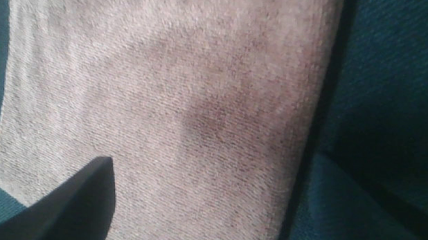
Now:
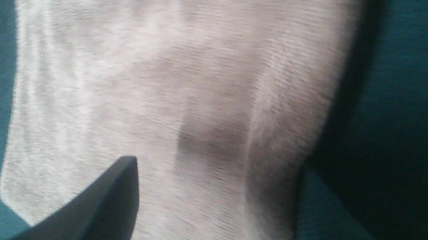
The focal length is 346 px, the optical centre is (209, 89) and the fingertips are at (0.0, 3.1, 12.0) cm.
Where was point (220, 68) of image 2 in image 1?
[212, 47]
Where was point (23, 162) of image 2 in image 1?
[16, 143]
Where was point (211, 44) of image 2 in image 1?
[204, 25]
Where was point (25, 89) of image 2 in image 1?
[18, 72]
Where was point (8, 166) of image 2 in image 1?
[0, 148]
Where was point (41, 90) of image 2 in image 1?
[34, 72]
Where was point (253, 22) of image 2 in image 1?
[246, 4]
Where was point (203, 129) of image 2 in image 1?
[196, 104]
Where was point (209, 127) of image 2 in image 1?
[204, 102]
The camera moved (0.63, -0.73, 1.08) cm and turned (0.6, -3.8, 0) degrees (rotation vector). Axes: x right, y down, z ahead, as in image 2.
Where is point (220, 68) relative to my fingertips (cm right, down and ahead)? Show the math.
In image 1: (212, 47)
Lens distortion: small
With the camera's turn undone = (212, 47) rotated by (-0.6, 3.8, 0) degrees = (235, 51)
Disparity in y = 51 - 68 = -17 px
Pixels from centre = 51 - 89 = -38 px
Depth = (focal length · move down - pixels from centre · move ahead) / disparity = (346 · (-0.73) - (-38) · 1.08) / (-17) = (-252.58 - (-41.04)) / (-17) = -211.54 / (-17) = 12.4 cm
Right of the camera = (x - centre x) · depth / focal length = (220 - 209) · 12.4 / 346 = 0.4 cm
Down from the camera = (y - centre y) · depth / focal length = (68 - 89) · 12.4 / 346 = -0.8 cm
Offset = (right, down, depth) - fingertips = (0.4, -0.8, 12.4) - (0.0, 3.1, 12.0) = (0.4, -3.9, 0.4) cm
Between the fingers? no
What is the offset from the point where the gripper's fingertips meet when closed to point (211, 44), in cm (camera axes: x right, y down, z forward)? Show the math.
In image 1: (204, 25)
Lens distortion: small
With the camera's turn undone = (204, 25) rotated by (-0.6, 3.8, 0) degrees = (227, 29)
Disparity in x = 227 - 211 = 16 px
Pixels from centre = 227 - 209 = 18 px
Depth = (focal length · move right - pixels from centre · move ahead) / disparity = (346 · 0.63 - 18 · 1.08) / 16 = (217.98 - 19.44) / 16 = 198.54 / 16 = 12.4 cm
Right of the camera = (x - centre x) · depth / focal length = (211 - 209) · 12.4 / 346 = 0.1 cm
Down from the camera = (y - centre y) · depth / focal length = (44 - 89) · 12.4 / 346 = -1.6 cm
Offset = (right, down, depth) - fingertips = (0.1, -1.6, 12.4) - (0.0, 3.1, 12.0) = (0.1, -4.7, 0.4) cm
Between the fingers? no
